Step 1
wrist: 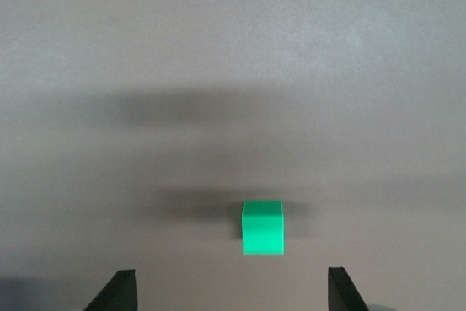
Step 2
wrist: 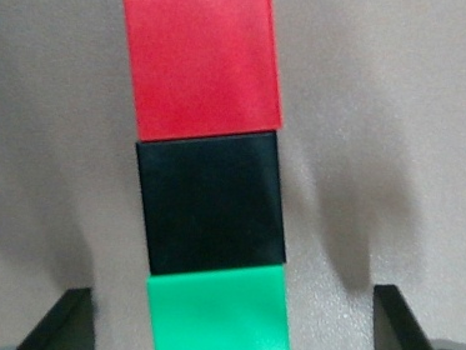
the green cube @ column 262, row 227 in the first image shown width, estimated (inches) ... 1.4
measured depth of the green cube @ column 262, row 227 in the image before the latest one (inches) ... 10.4
